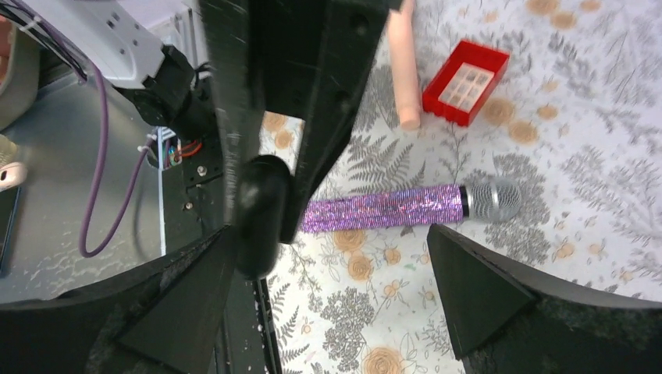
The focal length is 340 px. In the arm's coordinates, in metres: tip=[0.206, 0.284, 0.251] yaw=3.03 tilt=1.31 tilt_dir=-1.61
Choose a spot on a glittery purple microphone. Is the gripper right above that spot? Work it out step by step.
Glittery purple microphone: at (485, 202)
Spot straight below the gripper: (395, 297)
Error right in the image ~ 0.101 m
Error up in the image ~ 0.082 m
Image right, in the arm's axes = (cos(yaw), sin(yaw)) = (cos(3.03), sin(3.03)) = (-0.994, 0.111)
Image up, in the arm's axes = (-sin(yaw), cos(yaw)) = (-0.111, -0.994)
Move = error right * image right + error up * image up = 0.101 * (-0.994, 0.111) + 0.082 * (-0.111, -0.994) = (-0.109, -0.070) m
Target = tip + move = (0.206, 0.284) + (-0.109, -0.070) = (0.097, 0.214) m
Distance to move = sqrt((-0.109)**2 + (-0.070)**2) = 0.130 m
Lined up (within 0.02 m)? 0.130 >= 0.02, so no
